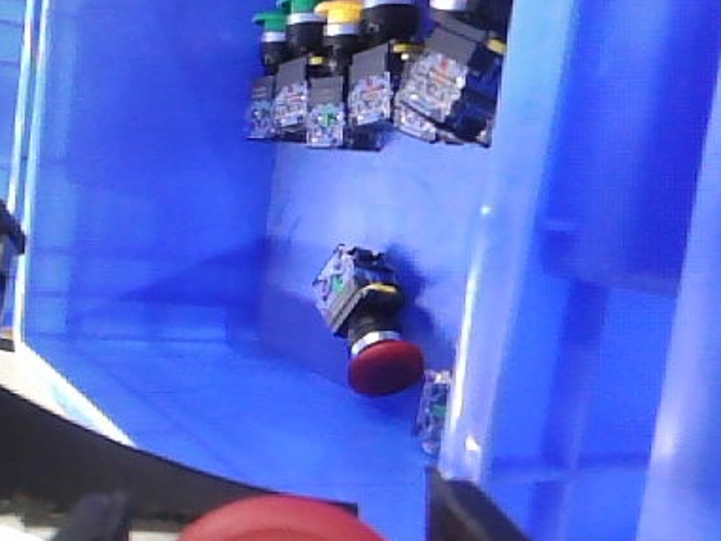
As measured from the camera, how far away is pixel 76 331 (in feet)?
1.81

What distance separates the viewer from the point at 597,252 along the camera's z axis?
0.626ft

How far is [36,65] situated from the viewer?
0.54 metres

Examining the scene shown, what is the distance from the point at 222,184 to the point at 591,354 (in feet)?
1.38

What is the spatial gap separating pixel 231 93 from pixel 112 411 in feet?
0.82

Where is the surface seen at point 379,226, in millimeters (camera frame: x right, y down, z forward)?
(10, -23, 486)

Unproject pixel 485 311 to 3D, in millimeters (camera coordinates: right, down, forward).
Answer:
(26, 9, 198)

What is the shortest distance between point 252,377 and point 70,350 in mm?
105

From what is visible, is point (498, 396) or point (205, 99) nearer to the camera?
point (498, 396)

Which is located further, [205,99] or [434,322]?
[205,99]

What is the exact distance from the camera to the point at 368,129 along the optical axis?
484 millimetres

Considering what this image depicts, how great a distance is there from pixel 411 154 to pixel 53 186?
223mm

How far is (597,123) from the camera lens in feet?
0.63

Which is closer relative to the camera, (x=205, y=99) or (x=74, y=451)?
(x=74, y=451)

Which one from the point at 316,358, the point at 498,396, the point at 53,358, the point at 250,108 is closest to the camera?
the point at 498,396

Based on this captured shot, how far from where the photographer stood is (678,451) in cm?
14.0

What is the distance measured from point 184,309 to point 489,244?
414 mm

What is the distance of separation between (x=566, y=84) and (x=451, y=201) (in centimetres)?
24.5

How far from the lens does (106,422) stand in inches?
15.99

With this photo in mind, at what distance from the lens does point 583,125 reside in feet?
0.63

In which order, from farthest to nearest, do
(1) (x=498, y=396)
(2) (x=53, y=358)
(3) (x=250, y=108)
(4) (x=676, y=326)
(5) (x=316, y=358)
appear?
1. (3) (x=250, y=108)
2. (5) (x=316, y=358)
3. (2) (x=53, y=358)
4. (1) (x=498, y=396)
5. (4) (x=676, y=326)

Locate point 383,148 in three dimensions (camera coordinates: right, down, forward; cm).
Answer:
(1.1, -6.3, 48.6)

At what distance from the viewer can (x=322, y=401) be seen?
1.610 feet
